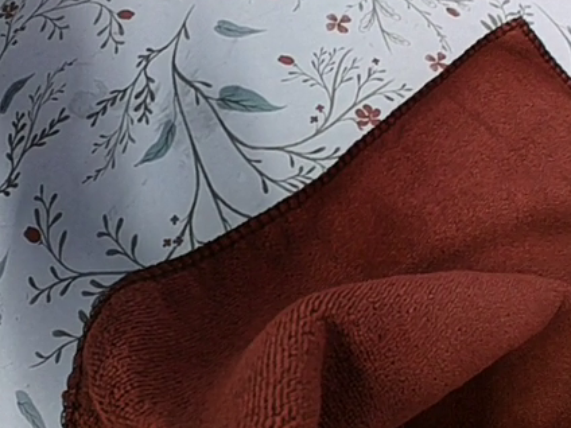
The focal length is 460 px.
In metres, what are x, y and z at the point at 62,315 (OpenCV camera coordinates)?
(-0.098, 0.045, 0.182)

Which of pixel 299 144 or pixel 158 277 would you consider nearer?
pixel 158 277

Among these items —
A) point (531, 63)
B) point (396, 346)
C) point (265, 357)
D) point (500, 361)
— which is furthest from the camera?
point (531, 63)

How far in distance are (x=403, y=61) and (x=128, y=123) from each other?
13.7cm

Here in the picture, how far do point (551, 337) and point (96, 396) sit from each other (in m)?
0.160

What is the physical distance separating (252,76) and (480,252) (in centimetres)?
13.1

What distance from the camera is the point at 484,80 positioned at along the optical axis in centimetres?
19.9

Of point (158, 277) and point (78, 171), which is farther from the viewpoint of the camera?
point (78, 171)

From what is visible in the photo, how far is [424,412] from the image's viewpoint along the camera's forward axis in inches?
5.99

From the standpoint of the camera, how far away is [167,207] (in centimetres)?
19.5

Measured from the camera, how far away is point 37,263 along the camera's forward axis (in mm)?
190

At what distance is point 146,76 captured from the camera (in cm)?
21.8

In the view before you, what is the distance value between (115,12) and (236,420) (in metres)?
0.238

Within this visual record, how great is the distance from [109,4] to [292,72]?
12.3 cm

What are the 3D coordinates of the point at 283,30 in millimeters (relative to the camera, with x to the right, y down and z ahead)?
(-1, -94, 222)

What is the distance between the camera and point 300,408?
0.258 feet

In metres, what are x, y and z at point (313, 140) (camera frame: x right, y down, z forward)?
(0.012, -0.032, 0.201)

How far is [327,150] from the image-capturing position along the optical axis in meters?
0.199

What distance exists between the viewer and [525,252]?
17.2 centimetres

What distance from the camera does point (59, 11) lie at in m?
0.240

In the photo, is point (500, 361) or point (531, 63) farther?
point (531, 63)

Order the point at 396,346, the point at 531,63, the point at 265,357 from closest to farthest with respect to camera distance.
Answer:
the point at 265,357, the point at 396,346, the point at 531,63

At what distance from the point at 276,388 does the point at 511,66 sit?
0.634ft
